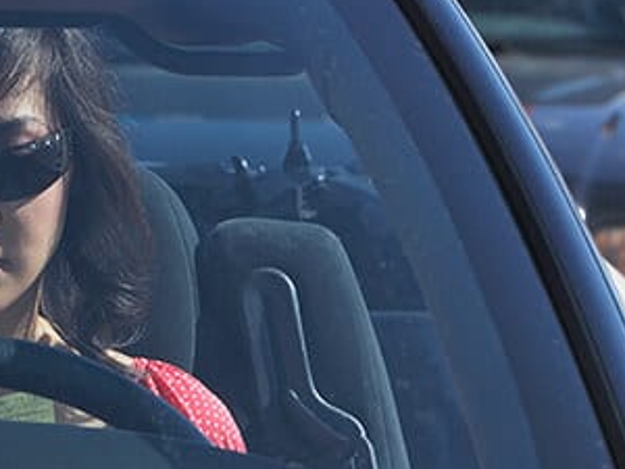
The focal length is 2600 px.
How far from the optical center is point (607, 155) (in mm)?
4839

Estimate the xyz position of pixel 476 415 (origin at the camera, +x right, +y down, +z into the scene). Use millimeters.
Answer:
(129, 143, 2053)

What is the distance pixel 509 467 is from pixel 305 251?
1.14 feet

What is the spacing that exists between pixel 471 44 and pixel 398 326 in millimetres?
302

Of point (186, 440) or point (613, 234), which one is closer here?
point (186, 440)

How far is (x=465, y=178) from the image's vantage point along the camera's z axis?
2.19m

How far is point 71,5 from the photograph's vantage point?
2.33 metres

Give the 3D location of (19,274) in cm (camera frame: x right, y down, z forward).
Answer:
(-25, 3, 227)

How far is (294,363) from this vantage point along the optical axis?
2.20 m

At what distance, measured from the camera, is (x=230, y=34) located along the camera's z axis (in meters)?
2.36

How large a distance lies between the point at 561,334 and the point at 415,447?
15cm

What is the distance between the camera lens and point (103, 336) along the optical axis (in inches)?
87.8

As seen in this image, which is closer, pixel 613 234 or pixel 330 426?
pixel 330 426

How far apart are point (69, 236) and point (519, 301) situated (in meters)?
0.42

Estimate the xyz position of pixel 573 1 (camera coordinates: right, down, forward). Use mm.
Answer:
(610, -545, 6061)

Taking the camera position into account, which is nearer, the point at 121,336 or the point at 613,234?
the point at 121,336

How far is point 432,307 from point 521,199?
12 centimetres

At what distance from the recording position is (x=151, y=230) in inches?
88.9

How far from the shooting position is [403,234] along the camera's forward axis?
2217 millimetres

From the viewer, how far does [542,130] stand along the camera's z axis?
4.94 m

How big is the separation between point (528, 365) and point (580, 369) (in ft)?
0.14
